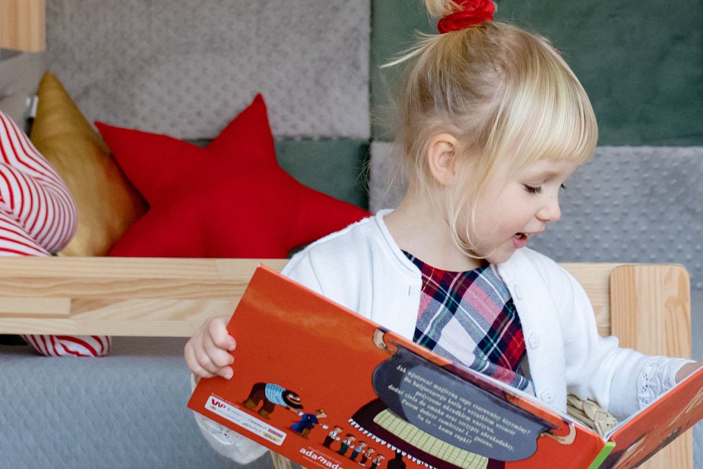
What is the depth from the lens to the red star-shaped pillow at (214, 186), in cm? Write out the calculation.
Opposite edges: (116, 241), (366, 214)
True size across the view ≈ 34.8 cm
Apparent size = √((366 − 116)² + (241 − 214)²) = 251 px
Focal length ≈ 1630 px
Depth = focal length × true size ÷ apparent size = 1630 × 34.8 ÷ 251 = 226.0 cm
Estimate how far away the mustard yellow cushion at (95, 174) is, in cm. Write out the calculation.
Opposite edges: (43, 75), (136, 220)
True size across the view ≈ 24.1 cm
Apparent size = √((136 − 43)² + (220 − 75)²) = 172 px
Depth = focal length × true size ÷ apparent size = 1630 × 24.1 ÷ 172 = 228.4 cm
